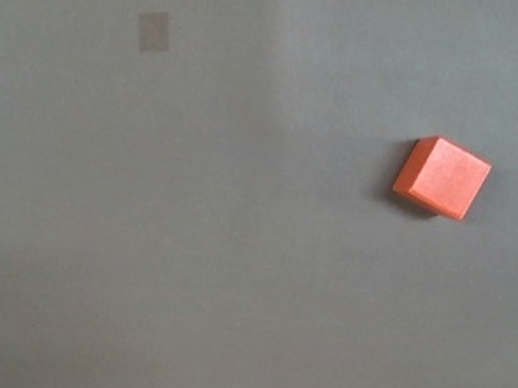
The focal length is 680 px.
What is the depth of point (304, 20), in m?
0.544
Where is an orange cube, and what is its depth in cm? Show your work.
Location: (441, 176)
Endpoints: (407, 158), (476, 193)
Span in pixels = √((476 - 407)² + (193 - 158)²) = 77 px
True span ≈ 6.0 cm
Depth = focal length × true span / span in pixels = 680 × 6.0 / 77 = 53.0 cm
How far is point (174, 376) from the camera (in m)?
0.594
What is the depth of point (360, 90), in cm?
55.5
